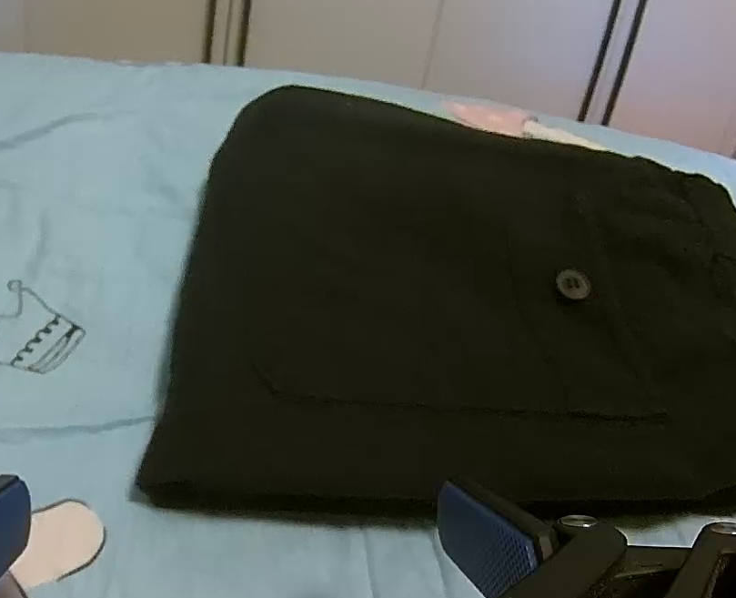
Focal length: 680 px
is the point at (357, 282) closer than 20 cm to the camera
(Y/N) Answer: N
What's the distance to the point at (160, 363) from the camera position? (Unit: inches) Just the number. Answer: 11.2
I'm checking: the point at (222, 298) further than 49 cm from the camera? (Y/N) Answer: N
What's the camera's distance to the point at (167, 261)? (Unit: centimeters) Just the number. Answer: 33.7
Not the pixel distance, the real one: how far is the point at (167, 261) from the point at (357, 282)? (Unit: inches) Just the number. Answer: 4.2
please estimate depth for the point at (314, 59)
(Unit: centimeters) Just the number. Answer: 128.2
